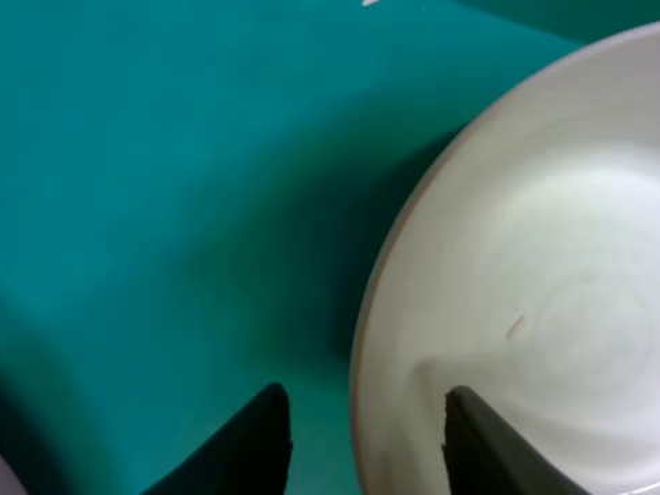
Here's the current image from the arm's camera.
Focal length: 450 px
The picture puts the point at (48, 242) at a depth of 13 centimetres.
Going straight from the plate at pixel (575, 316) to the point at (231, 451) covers 9 centimetres.
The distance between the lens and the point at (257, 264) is 12 centimetres.
